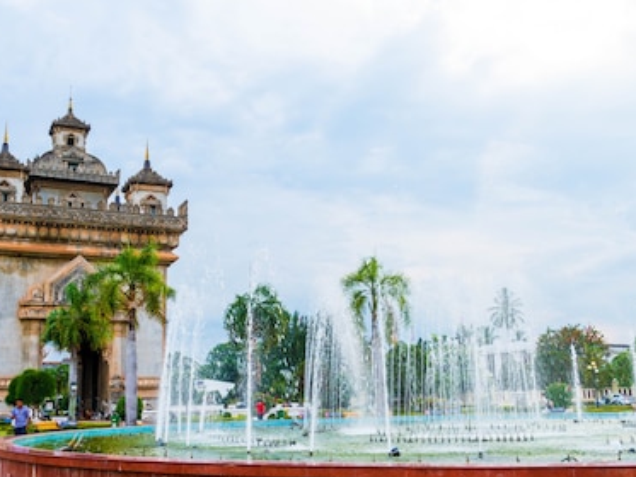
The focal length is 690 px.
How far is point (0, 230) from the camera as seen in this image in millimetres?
43522

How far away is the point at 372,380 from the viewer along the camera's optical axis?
37.5 m

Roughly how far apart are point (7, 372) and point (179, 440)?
2550cm

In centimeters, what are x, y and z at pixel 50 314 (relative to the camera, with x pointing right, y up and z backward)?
(-1625, -462, -4054)

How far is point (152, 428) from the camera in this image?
27.5 metres

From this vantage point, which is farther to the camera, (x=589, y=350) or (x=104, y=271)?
(x=589, y=350)

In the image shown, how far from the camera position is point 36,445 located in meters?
17.1

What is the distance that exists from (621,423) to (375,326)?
1094 cm

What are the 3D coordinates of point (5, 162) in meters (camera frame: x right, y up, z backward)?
(-21.90, 5.32, -46.92)

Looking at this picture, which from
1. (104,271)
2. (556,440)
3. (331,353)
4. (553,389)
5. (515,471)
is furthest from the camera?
(553,389)

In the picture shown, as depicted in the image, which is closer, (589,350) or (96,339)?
(96,339)

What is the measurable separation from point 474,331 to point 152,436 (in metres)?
12.9

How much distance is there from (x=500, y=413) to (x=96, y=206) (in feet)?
103

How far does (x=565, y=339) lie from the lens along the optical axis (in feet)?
248

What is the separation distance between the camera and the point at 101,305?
31.4m

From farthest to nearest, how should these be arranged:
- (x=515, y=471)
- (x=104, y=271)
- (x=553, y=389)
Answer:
(x=553, y=389) → (x=104, y=271) → (x=515, y=471)

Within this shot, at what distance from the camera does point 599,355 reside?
78.6m

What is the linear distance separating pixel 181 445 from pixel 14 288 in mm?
29728

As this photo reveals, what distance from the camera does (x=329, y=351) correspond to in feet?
131

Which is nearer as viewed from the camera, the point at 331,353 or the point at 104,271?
the point at 104,271

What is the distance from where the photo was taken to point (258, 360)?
71.1m

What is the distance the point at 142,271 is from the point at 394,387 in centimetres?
2945

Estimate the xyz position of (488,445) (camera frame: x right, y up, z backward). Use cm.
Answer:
(412, -505, -1701)
